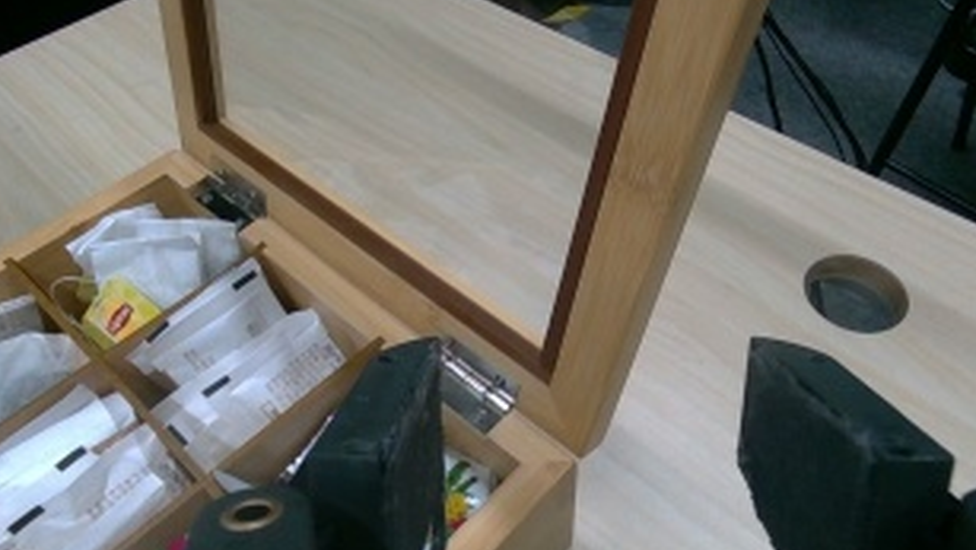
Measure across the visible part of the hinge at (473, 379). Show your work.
True size ≈ 1.8 cm
Opposite edges: (453, 407), (485, 364)
Apparent size = √((485 − 453)² + (407 − 364)²) = 54 px
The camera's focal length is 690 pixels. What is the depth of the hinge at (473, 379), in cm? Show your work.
Distance = focal length × true size / apparent size = 690 × 1.8 / 54 = 23.0 cm
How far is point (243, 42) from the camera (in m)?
0.258
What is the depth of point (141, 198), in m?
0.289
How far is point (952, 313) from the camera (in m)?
0.333
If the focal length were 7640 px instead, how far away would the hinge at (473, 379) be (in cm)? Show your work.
Distance = focal length × true size / apparent size = 7640 × 1.8 / 54 = 254.7 cm
